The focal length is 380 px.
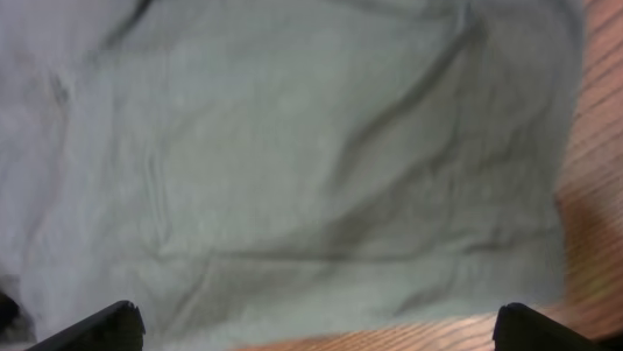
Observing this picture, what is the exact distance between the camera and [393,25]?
20.1 cm

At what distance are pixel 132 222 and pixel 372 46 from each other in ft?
0.734

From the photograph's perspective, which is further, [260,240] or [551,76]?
[260,240]

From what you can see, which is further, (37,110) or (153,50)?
(37,110)

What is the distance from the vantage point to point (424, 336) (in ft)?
0.875

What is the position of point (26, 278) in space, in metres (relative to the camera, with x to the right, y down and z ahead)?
(-0.270, 0.097, 0.357)

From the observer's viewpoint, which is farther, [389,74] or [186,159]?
[186,159]

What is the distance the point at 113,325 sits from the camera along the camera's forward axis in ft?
0.270

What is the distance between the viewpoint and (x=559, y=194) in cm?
20.9

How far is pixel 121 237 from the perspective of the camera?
0.306m

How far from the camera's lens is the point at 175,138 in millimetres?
260

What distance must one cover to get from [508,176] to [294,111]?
0.428 ft

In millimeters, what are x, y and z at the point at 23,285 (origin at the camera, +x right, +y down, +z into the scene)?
(-276, 105, 362)

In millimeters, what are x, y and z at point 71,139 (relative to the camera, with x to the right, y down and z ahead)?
(-179, -27, 283)

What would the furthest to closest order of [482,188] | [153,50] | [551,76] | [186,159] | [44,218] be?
[44,218]
[186,159]
[153,50]
[482,188]
[551,76]

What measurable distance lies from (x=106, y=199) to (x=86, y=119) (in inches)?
2.50

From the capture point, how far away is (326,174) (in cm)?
24.1

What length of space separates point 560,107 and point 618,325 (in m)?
0.131

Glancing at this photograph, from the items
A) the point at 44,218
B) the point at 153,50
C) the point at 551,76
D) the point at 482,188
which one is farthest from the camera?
the point at 44,218

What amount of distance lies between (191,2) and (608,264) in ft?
0.949

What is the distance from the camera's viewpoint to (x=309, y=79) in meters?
0.223

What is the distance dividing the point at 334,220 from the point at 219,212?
84 millimetres

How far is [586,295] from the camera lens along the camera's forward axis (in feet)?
0.741
